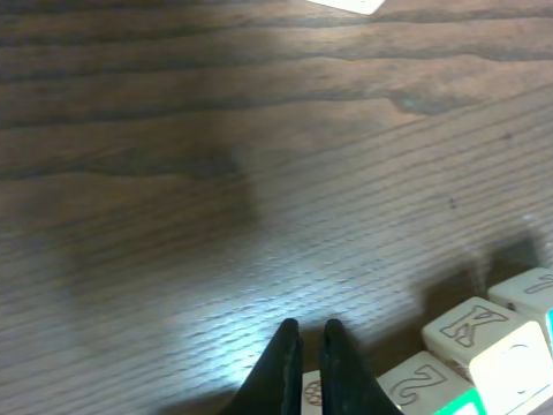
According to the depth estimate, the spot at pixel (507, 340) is one hundred nineteen millimetres from the camera.
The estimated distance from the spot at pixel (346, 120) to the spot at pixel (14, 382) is one hundred thirty-eight millimetres.
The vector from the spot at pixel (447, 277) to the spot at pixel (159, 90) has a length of one hundred twenty-eight millimetres.
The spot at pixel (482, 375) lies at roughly one hundred eighteen millimetres from the camera.
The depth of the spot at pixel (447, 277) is one hundred forty-seven millimetres.
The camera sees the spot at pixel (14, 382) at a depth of one hundred twenty-two millimetres.
